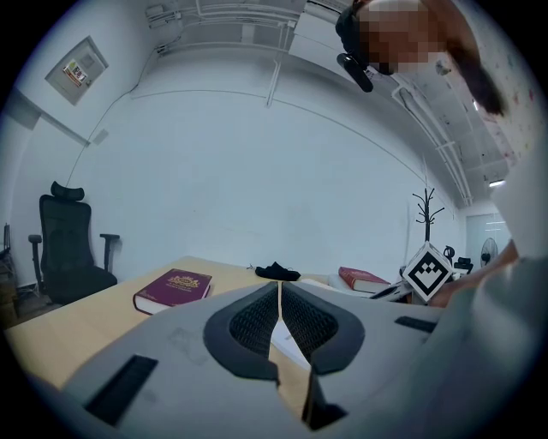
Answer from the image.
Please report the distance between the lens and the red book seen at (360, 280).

roughly 436 millimeters

